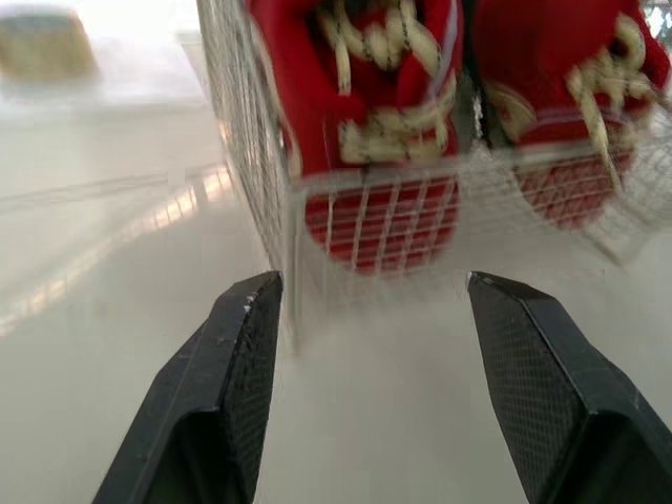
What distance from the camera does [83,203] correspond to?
298mm

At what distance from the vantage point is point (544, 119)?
0.580ft

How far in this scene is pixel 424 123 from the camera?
0.424 ft

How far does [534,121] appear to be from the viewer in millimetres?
178

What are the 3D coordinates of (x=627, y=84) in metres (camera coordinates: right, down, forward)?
(0.112, -0.065, 0.161)

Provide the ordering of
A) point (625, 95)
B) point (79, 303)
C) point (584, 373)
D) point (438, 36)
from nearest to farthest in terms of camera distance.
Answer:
1. point (584, 373)
2. point (438, 36)
3. point (625, 95)
4. point (79, 303)

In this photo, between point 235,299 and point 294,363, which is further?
point 294,363

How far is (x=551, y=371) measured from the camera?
6.4 centimetres

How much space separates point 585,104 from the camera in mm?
157

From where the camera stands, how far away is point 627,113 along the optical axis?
0.569 feet

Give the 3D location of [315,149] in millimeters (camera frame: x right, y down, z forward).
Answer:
(-8, -33, 136)

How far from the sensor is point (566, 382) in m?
0.061

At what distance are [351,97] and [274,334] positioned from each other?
7.4 centimetres

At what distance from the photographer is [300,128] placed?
0.433ft

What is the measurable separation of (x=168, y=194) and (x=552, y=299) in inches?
11.57

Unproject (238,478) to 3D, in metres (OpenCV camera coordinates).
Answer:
(-0.016, 0.036, 0.064)

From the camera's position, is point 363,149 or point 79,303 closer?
point 363,149

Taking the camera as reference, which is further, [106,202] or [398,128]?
[106,202]

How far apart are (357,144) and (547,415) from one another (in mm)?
95

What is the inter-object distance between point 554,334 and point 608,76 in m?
0.141

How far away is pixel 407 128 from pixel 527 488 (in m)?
0.100

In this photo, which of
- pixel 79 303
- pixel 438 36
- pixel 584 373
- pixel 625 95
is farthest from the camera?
pixel 79 303

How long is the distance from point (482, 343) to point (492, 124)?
13.2 centimetres
